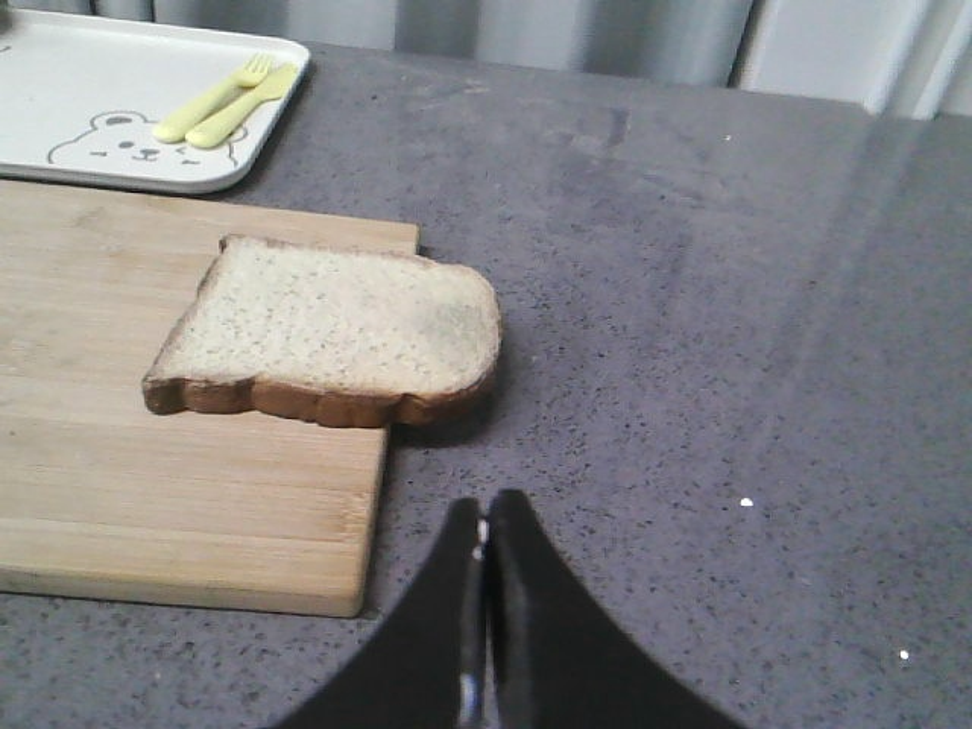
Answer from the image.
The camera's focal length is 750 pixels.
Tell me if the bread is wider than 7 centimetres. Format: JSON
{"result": true}
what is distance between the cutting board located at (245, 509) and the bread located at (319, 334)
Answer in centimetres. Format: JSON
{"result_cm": 8.4}
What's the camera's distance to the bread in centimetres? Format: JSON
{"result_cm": 32.2}
